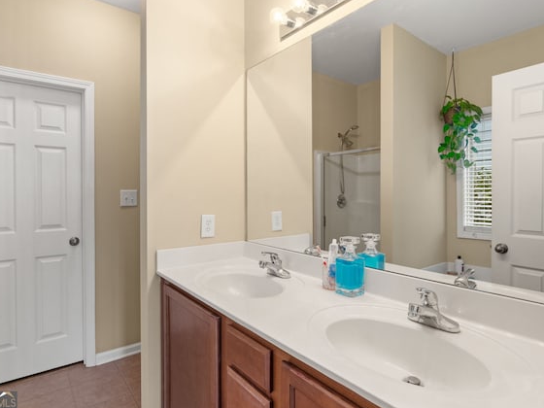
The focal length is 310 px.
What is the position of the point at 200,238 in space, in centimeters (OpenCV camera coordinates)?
(-38, 18, 164)

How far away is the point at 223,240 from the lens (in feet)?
5.70

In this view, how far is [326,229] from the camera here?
4.71ft

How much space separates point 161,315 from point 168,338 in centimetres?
12

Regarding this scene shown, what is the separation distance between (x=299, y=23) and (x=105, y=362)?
98.3 inches

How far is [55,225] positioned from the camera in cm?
210

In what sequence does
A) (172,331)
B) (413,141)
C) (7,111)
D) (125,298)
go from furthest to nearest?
1. (125,298)
2. (7,111)
3. (172,331)
4. (413,141)

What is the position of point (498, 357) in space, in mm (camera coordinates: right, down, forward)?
(518, 350, 727)

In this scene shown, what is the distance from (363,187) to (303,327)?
65cm

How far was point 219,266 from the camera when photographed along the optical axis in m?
1.57

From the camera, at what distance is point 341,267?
44.4 inches

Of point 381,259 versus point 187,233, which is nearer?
point 381,259

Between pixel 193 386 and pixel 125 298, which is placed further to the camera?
pixel 125 298

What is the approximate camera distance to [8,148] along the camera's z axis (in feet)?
6.32

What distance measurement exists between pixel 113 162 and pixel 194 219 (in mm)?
1051

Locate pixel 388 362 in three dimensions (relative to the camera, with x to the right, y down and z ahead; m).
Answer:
(0.33, 0.45, 0.89)

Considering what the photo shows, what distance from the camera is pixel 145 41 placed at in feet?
4.80

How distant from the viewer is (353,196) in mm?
1319

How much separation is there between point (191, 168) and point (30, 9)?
4.99ft

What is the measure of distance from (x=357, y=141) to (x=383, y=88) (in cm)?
21

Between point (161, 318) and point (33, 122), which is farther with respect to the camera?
point (33, 122)

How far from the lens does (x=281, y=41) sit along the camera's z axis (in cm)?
160

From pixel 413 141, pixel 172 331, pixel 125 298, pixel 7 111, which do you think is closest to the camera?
pixel 413 141
